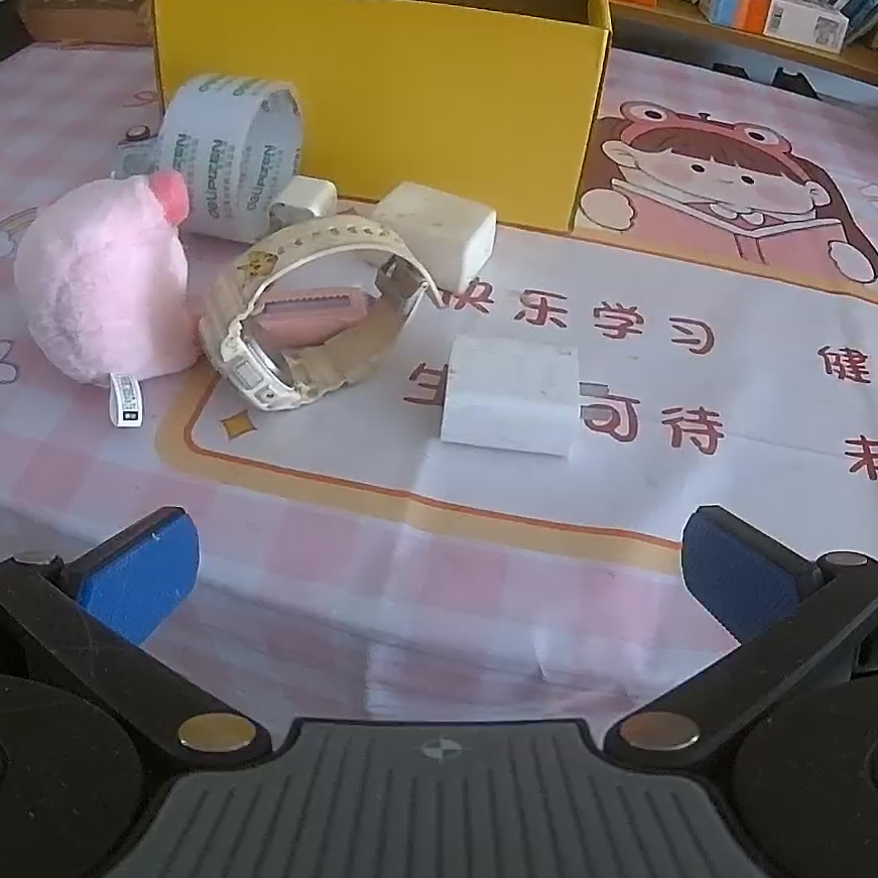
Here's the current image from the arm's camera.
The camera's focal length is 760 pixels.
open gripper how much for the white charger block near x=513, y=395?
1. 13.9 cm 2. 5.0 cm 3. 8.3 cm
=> 2.
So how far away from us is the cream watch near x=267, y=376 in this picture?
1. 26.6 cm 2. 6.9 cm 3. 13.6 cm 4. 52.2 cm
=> 1.
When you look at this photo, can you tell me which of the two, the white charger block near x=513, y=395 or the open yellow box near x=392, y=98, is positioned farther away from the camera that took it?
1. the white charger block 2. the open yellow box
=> 2.
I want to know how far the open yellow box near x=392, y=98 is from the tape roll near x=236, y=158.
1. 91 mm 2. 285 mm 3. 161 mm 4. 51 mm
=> 1.
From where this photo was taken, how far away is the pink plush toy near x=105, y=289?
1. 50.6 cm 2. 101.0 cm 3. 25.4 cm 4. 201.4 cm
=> 3.
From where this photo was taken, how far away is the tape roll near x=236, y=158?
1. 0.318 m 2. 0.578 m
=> 1.
